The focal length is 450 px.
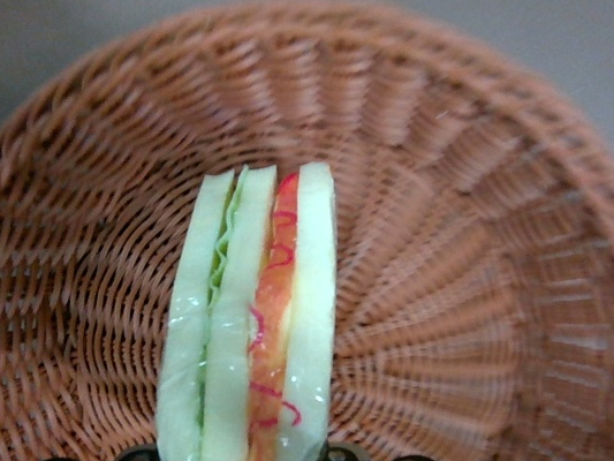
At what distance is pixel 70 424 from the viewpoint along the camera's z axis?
8.29 inches

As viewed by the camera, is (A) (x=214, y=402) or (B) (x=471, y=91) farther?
(B) (x=471, y=91)

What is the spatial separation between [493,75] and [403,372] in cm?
13.2

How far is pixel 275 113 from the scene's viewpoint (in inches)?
7.46

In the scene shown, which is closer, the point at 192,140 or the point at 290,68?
the point at 290,68

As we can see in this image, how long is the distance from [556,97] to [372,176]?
7.5 cm

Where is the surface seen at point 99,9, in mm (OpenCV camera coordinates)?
(-95, -101, 208)

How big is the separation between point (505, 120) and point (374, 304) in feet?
0.309

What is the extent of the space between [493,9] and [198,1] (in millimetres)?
134

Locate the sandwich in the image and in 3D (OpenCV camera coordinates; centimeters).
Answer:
(249, 337), at (-1.7, 3.1, 12.8)

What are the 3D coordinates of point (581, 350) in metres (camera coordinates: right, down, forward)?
(0.115, 0.051, 0.185)

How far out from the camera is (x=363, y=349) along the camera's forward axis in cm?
20.6

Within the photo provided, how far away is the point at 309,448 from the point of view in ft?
0.383

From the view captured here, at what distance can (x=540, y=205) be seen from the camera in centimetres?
17.5

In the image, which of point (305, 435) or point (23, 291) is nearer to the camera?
point (305, 435)

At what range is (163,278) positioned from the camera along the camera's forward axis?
206 millimetres

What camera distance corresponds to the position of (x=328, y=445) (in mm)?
120

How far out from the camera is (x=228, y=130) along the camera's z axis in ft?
0.634
